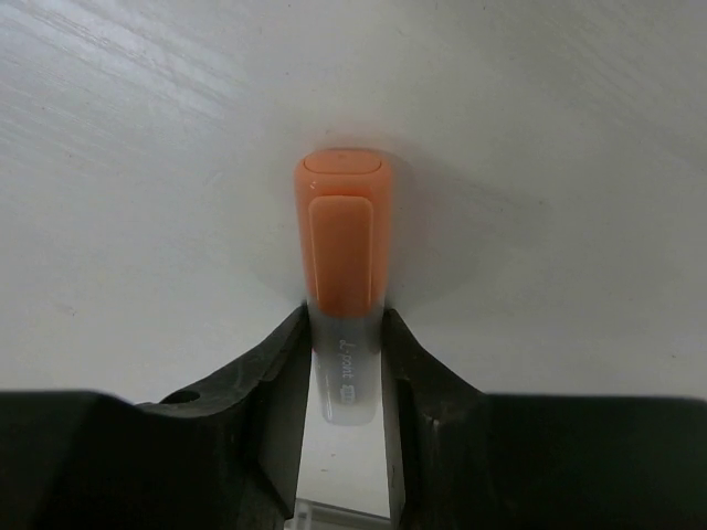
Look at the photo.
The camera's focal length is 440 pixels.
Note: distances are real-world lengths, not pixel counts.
distance from pixel (170, 370) to pixel (73, 345) is roughly 3.6 cm
Between pixel (73, 345) and pixel (170, 273), the one that lies farther from the camera is pixel (73, 345).
The distance from the camera to pixel (589, 139) is 10.3 cm.
Between pixel (360, 80) and pixel (170, 370), the one closer to the camera is pixel (360, 80).
From the viewpoint of this photo, pixel (461, 201) is 11.6 cm away.
Relative to the camera, pixel (325, 383) sits at a depth of 15.1 cm.
